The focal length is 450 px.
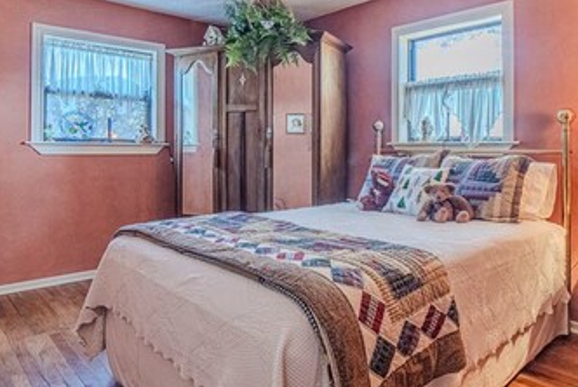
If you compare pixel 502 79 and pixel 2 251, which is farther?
pixel 2 251

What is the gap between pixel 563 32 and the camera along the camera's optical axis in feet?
8.62

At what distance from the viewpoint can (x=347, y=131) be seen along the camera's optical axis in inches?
171

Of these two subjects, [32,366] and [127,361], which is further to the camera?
[32,366]

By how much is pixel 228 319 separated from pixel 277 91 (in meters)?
2.84

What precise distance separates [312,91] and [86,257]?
259 centimetres

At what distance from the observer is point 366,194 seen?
313 centimetres

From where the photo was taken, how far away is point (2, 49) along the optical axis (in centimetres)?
410

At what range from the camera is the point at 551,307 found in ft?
7.97

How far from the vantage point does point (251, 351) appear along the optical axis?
1445 millimetres

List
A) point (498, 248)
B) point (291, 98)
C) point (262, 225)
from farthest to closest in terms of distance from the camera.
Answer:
point (291, 98)
point (262, 225)
point (498, 248)

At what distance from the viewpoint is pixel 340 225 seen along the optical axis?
2509 mm

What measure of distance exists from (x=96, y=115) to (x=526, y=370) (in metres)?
4.18

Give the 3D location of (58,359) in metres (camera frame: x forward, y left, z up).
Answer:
(2.91, 1.23, -0.89)

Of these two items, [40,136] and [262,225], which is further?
[40,136]

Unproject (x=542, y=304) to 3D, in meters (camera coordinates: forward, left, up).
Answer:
(2.29, -1.36, -0.59)

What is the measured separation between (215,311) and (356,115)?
118 inches

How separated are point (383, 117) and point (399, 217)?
4.77ft

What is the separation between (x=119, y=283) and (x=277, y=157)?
6.76 feet

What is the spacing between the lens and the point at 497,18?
3.03 m

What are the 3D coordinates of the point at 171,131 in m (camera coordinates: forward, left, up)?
(4.96, 1.16, 0.67)

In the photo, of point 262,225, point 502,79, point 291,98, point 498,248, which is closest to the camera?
point 498,248

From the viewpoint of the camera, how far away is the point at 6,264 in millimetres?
4294
